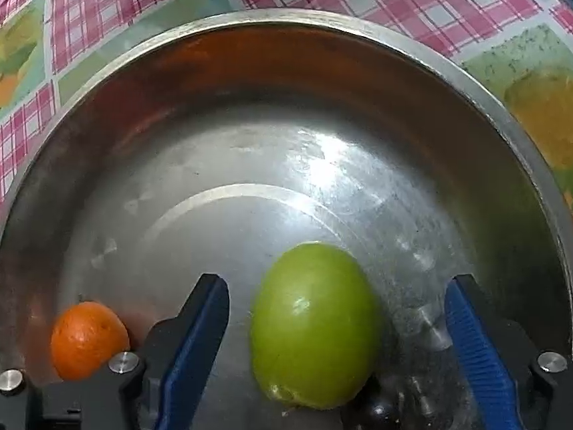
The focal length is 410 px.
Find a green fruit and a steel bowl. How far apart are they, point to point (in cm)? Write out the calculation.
Green fruit: at (315, 324), depth ~ 10.7 cm
Steel bowl: at (241, 137), depth ~ 16.8 cm
Difference in the image plane ~ 6.6 cm
Depth difference = 16.8 - 10.7 = 6.1 cm
Distance = sqrt(difference in the image plane**2 + depth difference**2) = sqrt(6.6**2 + 6.1**2) = 9.0 cm
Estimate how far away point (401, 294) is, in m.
0.139
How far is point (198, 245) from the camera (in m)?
0.158
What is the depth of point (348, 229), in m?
0.150
